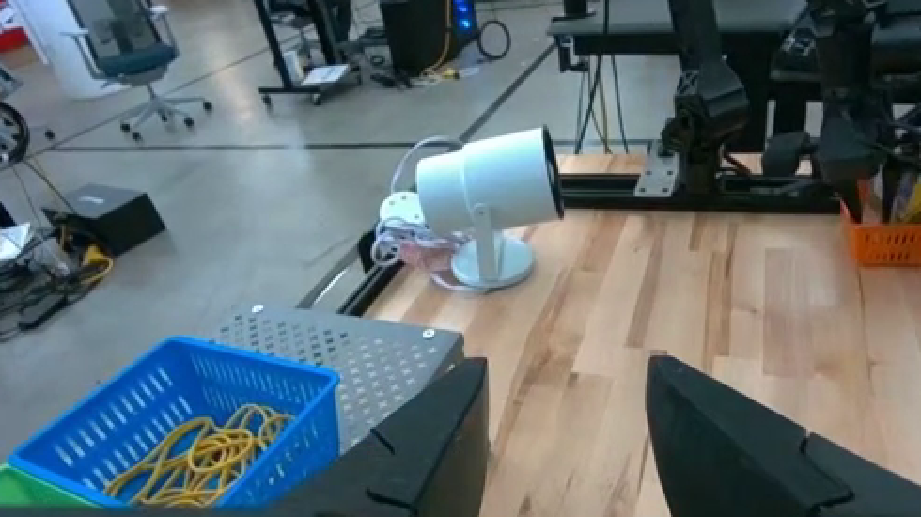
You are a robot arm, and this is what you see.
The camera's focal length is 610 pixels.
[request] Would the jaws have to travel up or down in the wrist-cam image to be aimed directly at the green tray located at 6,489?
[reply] It has to go down to point at the green tray located at 6,489.
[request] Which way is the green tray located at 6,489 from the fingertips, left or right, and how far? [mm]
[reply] It's 293 millimeters left.
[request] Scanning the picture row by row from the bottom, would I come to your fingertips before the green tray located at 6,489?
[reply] No.
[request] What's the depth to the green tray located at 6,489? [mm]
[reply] Looks like 335 millimeters.
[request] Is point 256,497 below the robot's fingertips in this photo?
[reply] Yes.
